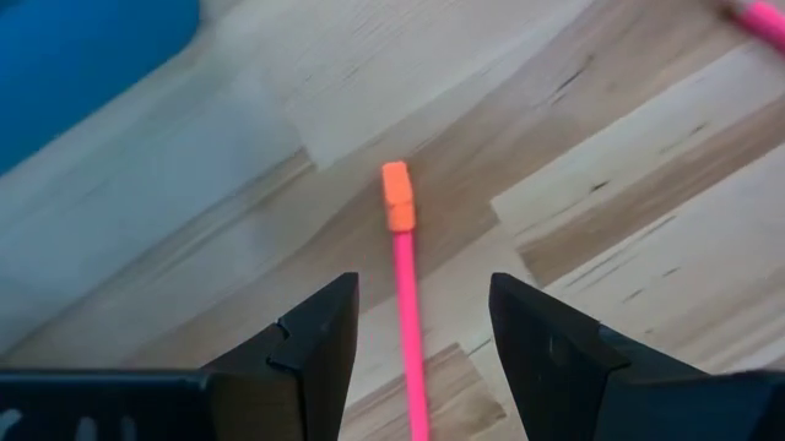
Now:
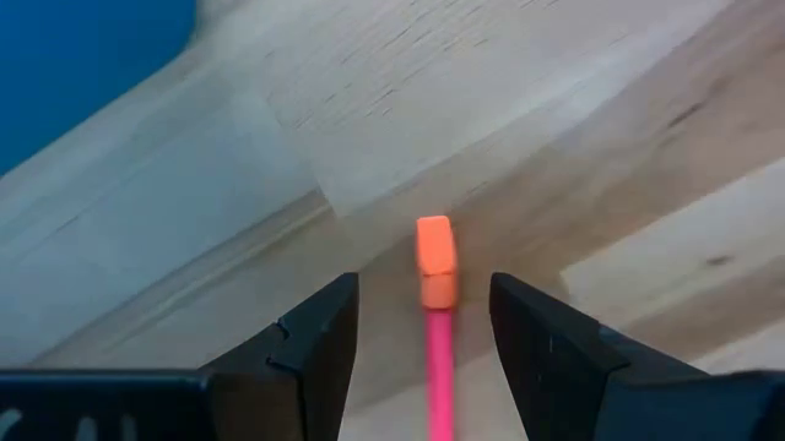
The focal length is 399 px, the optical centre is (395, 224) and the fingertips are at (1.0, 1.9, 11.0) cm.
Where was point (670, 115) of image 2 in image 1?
[559, 81]
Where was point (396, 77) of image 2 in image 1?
[361, 59]
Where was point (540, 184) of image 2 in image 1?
[471, 136]
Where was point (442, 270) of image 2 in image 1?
[402, 202]
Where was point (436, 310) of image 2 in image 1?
[399, 233]
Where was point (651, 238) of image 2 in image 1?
[554, 170]
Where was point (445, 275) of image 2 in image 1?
[405, 205]
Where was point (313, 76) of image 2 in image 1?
[295, 61]
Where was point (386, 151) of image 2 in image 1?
[355, 116]
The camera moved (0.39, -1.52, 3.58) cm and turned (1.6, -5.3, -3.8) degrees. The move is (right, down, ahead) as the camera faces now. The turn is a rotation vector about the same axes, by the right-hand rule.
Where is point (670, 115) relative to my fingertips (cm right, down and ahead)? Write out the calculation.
Same point in image 1: (559, 81)
Lens distortion: small
Corrected for the turn = (559, 81) rotated by (-1.6, 5.3, 3.8) degrees = (611, 100)
Parallax in x = 611 − 670 = -59 px
Pixels from centre = 611 − 395 = 216 px
Depth = (focal length × move right − pixels from centre × move ahead) / parallax = (399 × 0.39 − 216 × 3.58) / (-59) = (155.61 − 773.28) / (-59) = -617.67 / (-59) = 10.5 cm
Right of the camera = (x − centre x) × depth / focal length = (670 − 395) × 10.5 / 399 = 7.2 cm
Down from the camera = (y − centre y) × depth / focal length = (115 − 224) × 10.5 / 399 = -2.9 cm
Offset = (right, down, depth) − fingertips = (7.2, -2.9, 10.5) − (1.0, 1.9, 11.0) = (6.2, -4.8, -0.5) cm
Between the fingers? no
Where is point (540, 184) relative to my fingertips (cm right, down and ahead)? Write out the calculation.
Same point in image 1: (471, 136)
Lens distortion: small
Corrected for the turn = (471, 136) rotated by (-1.6, 5.3, 3.8) degrees = (515, 152)
Parallax in y = 152 − 184 = -32 px
Pixels from centre = 152 − 224 = -72 px
Depth = (focal length × move down − pixels from centre × move ahead) / parallax = (399 × (-1.52) − (-72) × 3.58) / (-32) = (-606.48 − (-257.76)) / (-32) = -348.72 / (-32) = 10.9 cm
Right of the camera = (x − centre x) × depth / focal length = (540 − 395) × 10.9 / 399 = 4.0 cm
Down from the camera = (y − centre y) × depth / focal length = (184 − 224) × 10.9 / 399 = -1.1 cm
Offset = (right, down, depth) − fingertips = (4.0, -1.1, 10.9) − (1.0, 1.9, 11.0) = (3.0, -3.0, -0.1) cm
Between the fingers? no
